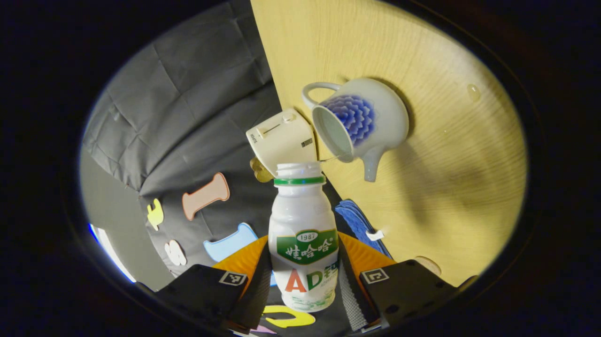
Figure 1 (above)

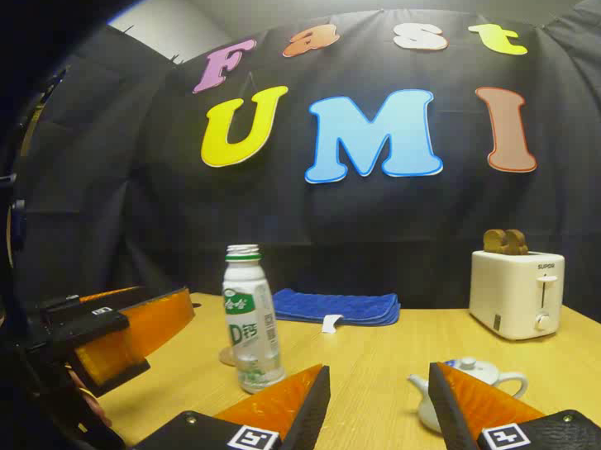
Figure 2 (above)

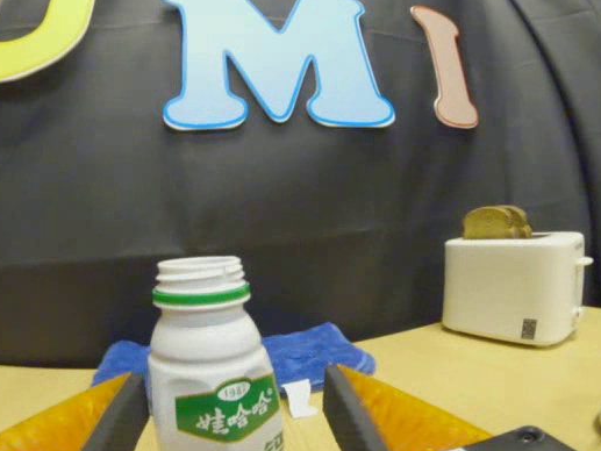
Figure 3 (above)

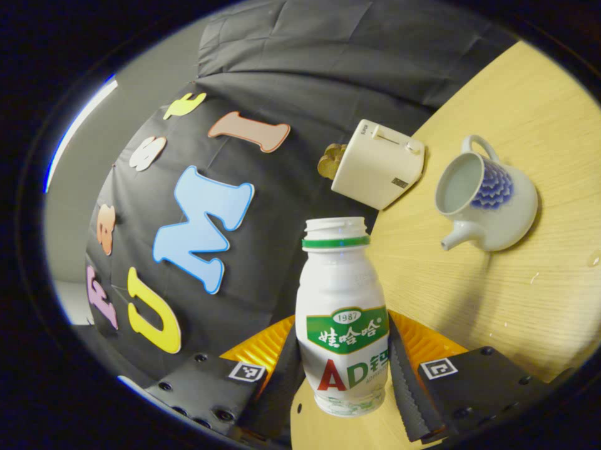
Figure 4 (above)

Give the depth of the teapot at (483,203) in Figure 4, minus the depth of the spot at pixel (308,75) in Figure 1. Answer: -12.6 cm
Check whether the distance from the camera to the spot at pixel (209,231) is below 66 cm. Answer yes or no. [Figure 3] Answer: yes
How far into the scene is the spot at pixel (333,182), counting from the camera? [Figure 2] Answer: 66.4 cm
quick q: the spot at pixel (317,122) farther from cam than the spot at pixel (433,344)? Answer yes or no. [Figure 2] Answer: yes
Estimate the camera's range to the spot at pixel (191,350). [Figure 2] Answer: 38.3 cm
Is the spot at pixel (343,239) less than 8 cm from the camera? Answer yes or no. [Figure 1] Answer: no
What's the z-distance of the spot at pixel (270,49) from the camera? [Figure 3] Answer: 53.1 cm
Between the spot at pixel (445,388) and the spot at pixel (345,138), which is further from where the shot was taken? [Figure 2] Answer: the spot at pixel (345,138)
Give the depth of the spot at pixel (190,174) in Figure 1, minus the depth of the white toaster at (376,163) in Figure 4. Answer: 29.2 cm
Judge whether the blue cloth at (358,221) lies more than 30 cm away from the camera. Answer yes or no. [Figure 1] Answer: yes
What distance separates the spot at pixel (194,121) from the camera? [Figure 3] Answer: 49.2 cm
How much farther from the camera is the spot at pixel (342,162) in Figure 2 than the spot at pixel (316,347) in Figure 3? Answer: 17.9 cm
